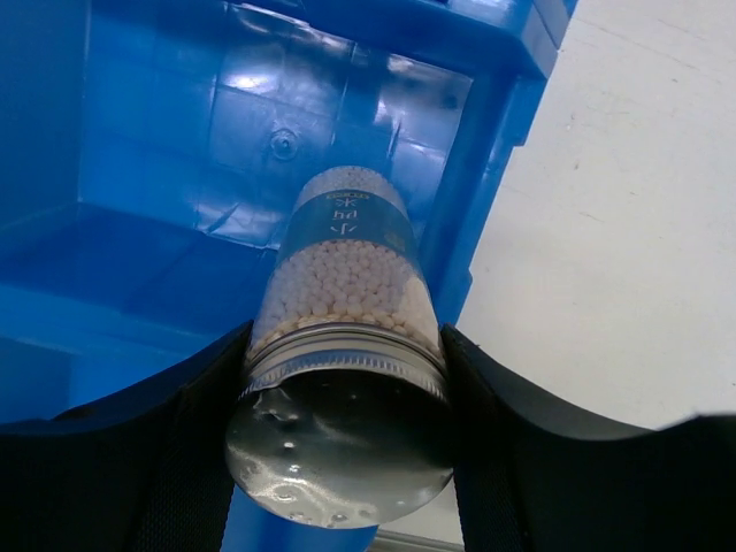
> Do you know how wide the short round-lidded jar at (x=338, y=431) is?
4.6 cm
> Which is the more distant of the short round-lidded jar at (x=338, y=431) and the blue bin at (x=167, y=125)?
the blue bin
